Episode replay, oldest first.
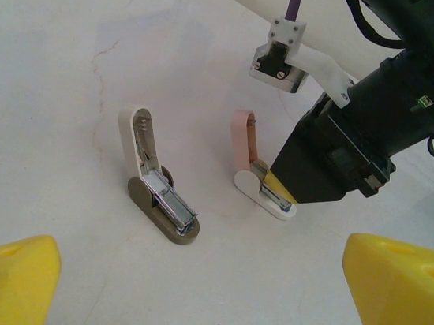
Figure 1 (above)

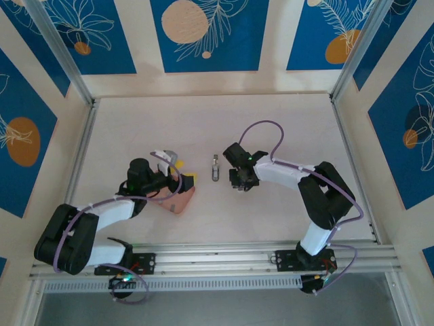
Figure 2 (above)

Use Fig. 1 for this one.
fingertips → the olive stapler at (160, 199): 15 cm.
